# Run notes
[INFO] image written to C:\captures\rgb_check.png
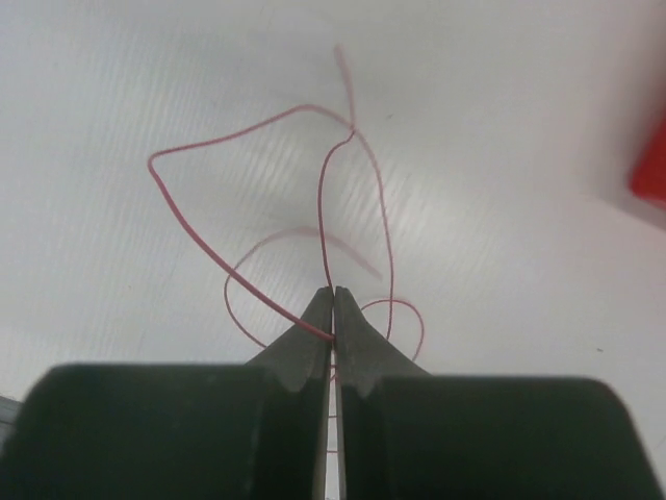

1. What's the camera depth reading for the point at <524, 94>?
23.8 centimetres.
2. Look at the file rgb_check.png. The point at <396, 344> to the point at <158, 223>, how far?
16.8 centimetres.
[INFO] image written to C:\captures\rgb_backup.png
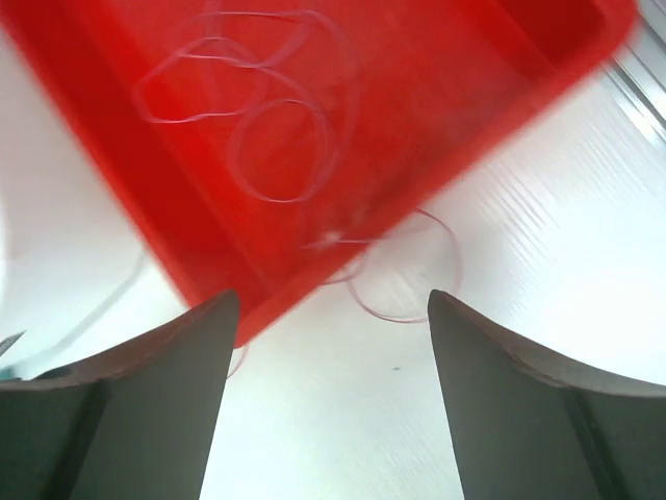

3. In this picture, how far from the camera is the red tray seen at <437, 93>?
27.7 centimetres.
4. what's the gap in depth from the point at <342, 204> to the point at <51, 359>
12.1 centimetres.
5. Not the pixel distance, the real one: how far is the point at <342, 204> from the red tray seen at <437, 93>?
10.2 centimetres.
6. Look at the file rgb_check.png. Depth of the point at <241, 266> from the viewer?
25.3 centimetres.
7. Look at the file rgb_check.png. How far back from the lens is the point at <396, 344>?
27.0 centimetres.
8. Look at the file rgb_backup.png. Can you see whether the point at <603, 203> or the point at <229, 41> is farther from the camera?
The point at <229, 41>.
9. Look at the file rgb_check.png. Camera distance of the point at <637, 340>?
27.8 centimetres.
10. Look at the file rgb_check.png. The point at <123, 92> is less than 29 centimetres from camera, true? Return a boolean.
True
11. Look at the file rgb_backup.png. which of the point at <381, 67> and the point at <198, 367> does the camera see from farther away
The point at <381, 67>.
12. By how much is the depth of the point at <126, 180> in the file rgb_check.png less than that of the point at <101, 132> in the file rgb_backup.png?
5.2 centimetres.
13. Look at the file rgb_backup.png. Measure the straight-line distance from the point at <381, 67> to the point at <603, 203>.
17.4 centimetres.
